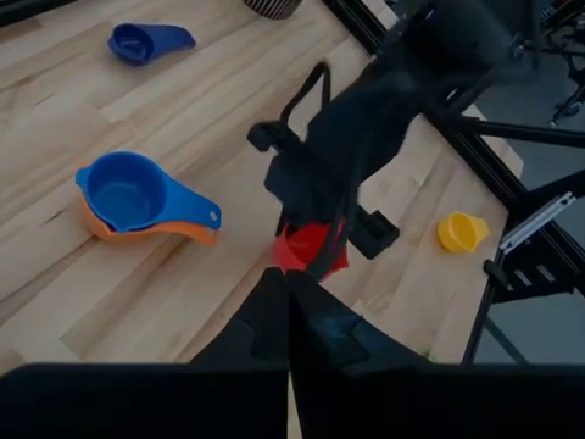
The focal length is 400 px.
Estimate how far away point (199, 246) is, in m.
0.451
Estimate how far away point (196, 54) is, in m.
0.549
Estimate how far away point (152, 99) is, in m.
0.490
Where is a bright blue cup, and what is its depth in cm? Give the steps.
Location: (124, 194)
Opposite edges: (147, 158), (149, 226)
Span in the image = √((149 − 147)² + (226 − 158)²) = 68 px
Actual span ≈ 6.5 cm
Depth = focal length × actual span / span in the image = 400 × 6.5 / 68 = 38.2 cm
